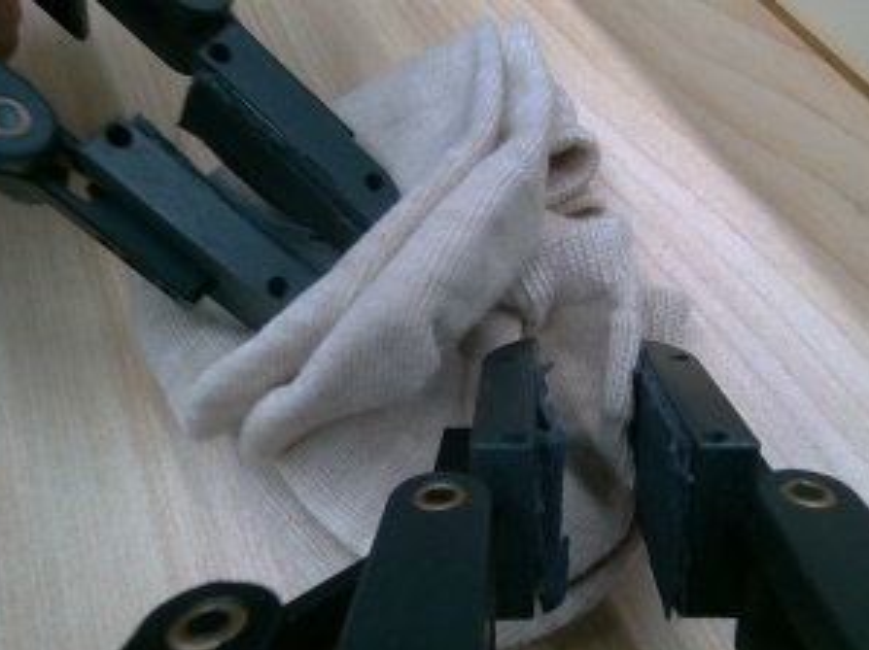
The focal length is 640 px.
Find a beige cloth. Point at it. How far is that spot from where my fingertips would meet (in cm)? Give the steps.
Where the fingertips would meet: pixel (579, 386), depth ~ 11.2 cm
Beige cloth: pixel (494, 263), depth ~ 8.7 cm
Ahead = object depth - fingertip depth = 8.7 - 11.2 = -2.5 cm
Right of the fingertips ~ -1.4 cm
Down from the fingertips ~ -1.8 cm
Total distance = sqrt(ahead**2 + right**2 + down**2) = sqrt((-2.5)**2 + (-1.4)**2 + (-1.8)**2) = 3.4 cm
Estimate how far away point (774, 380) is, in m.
0.118
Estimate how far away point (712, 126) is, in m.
0.147
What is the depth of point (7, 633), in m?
0.105
